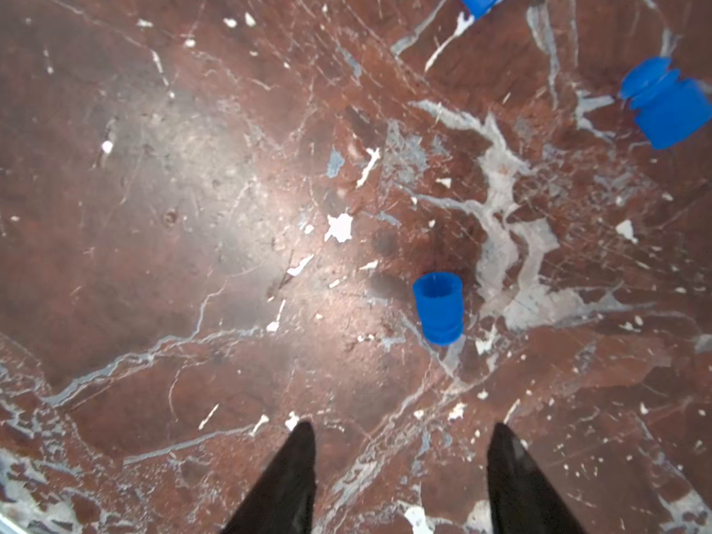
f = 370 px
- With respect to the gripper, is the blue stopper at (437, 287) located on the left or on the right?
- Right!
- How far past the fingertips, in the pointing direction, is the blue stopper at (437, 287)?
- 0.038 m more.
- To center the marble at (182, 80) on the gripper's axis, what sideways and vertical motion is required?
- Shift 0.070 m to the left and 0.074 m up.
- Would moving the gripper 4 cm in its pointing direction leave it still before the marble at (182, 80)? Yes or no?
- Yes
